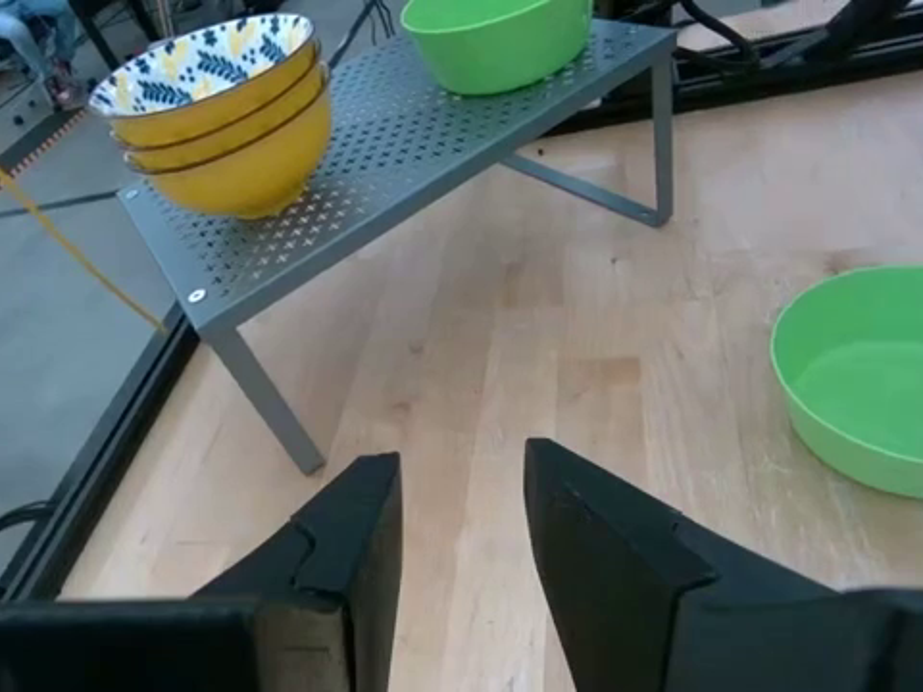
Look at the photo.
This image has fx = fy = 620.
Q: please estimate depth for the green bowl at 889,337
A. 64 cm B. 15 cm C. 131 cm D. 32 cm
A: D
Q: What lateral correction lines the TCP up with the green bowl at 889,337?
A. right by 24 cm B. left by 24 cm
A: A
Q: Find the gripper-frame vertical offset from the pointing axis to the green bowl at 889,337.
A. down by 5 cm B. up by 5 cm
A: A
